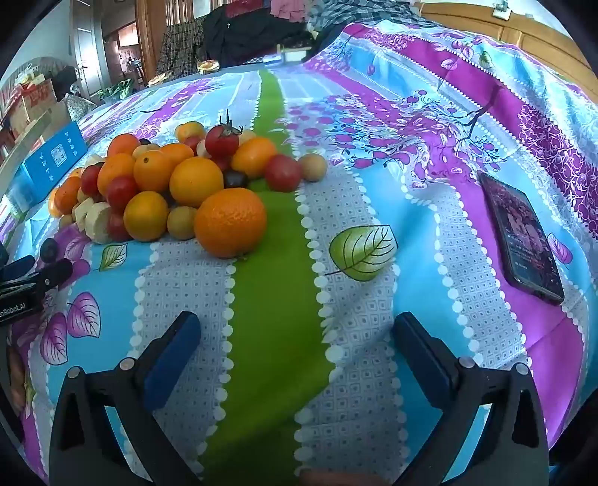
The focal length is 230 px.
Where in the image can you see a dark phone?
[521, 232]

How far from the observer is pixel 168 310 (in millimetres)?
103

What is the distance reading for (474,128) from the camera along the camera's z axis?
0.843 ft

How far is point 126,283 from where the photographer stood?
11.2 cm

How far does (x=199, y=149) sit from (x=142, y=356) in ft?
0.60

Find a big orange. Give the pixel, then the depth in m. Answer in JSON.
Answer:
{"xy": [231, 222], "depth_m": 0.113}

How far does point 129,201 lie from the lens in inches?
4.91

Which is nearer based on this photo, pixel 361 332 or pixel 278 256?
pixel 361 332

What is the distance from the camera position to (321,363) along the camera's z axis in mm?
89

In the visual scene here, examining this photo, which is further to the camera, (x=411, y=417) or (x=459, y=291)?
(x=459, y=291)

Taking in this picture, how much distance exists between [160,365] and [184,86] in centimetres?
82.8

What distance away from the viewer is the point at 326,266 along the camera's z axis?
0.405 feet

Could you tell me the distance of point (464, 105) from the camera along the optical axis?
10.85 inches

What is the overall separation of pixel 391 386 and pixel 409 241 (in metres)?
0.08

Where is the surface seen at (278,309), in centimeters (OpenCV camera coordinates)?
(-1.0, 2.9, 10.7)

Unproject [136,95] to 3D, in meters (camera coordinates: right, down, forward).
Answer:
(-0.703, -0.664, 0.632)

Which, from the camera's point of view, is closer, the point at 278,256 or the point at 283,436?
the point at 283,436

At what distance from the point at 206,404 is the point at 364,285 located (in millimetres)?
95

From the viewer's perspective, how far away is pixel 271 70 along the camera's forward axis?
63.3 cm
